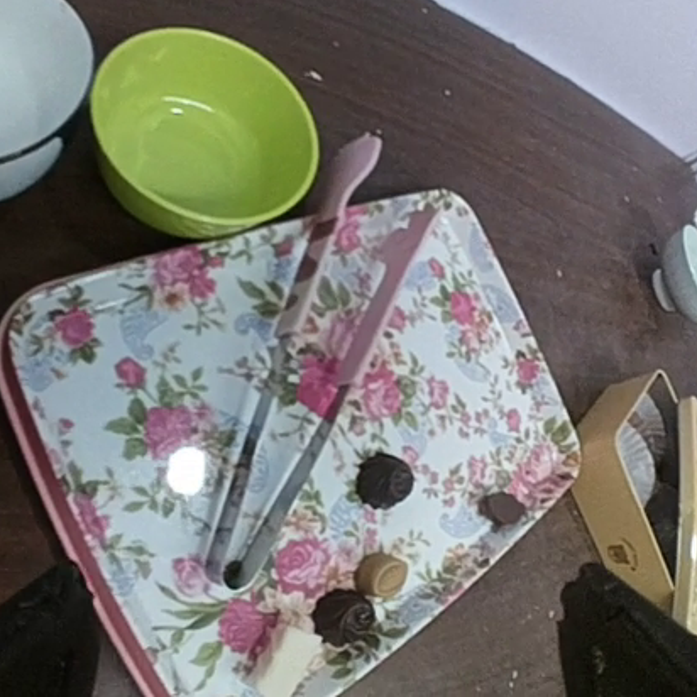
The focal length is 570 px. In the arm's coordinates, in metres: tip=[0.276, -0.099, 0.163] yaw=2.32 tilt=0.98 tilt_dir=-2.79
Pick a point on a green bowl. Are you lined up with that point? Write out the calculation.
Green bowl: at (205, 134)
Where the gripper would land if lowered vertically: (146, 573)
Error right in the picture ≈ -0.001 m
Error up in the picture ≈ 0.219 m
Picture right, in the arm's axes = (cos(yaw), sin(yaw)) = (cos(2.32), sin(2.32)) = (-0.681, 0.732)
Picture up, in the arm's axes = (-sin(yaw), cos(yaw)) = (-0.732, -0.681)
Move = error right * picture right + error up * picture up = -0.001 * (-0.681, 0.732) + 0.219 * (-0.732, -0.681) = (-0.160, -0.150) m
Goal = tip + move = (0.276, -0.099) + (-0.160, -0.150) = (0.116, -0.249) m
Length of the move = sqrt((-0.160)^2 + (-0.150)^2) = 0.219 m
Lined up (within 0.02 m)? 0.219 >= 0.02, so no
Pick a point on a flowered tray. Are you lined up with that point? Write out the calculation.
Flowered tray: at (131, 367)
Where the gripper would land if lowered vertically: (146, 573)
Error right in the picture ≈ -0.016 m
Error up in the picture ≈ 0.087 m
Picture right, in the arm's axes = (cos(yaw), sin(yaw)) = (cos(2.32), sin(2.32)) = (-0.681, 0.732)
Picture up, in the arm's axes = (-sin(yaw), cos(yaw)) = (-0.732, -0.681)
Move = error right * picture right + error up * picture up = -0.016 * (-0.681, 0.732) + 0.087 * (-0.732, -0.681) = (-0.053, -0.071) m
Goal = tip + move = (0.276, -0.099) + (-0.053, -0.071) = (0.223, -0.170) m
Length of the move = sqrt((-0.053)^2 + (-0.071)^2) = 0.089 m
Lined up (within 0.02 m)? 0.089 >= 0.02, so no
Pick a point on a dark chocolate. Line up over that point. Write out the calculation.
Dark chocolate: at (503, 510)
Where the gripper would land if lowered vertically: (146, 573)
Error right in the picture ≈ 0.197 m
Error up in the picture ≈ 0.037 m
Picture right, in the arm's axes = (cos(yaw), sin(yaw)) = (cos(2.32), sin(2.32)) = (-0.681, 0.732)
Picture up, in the arm's axes = (-sin(yaw), cos(yaw)) = (-0.732, -0.681)
Move = error right * picture right + error up * picture up = 0.197 * (-0.681, 0.732) + 0.037 * (-0.732, -0.681) = (-0.161, 0.119) m
Goal = tip + move = (0.276, -0.099) + (-0.161, 0.119) = (0.115, 0.020) m
Length of the move = sqrt((-0.161)^2 + 0.119^2) = 0.200 m
Already lined up (within 0.02 m)? 0.200 >= 0.02, so no
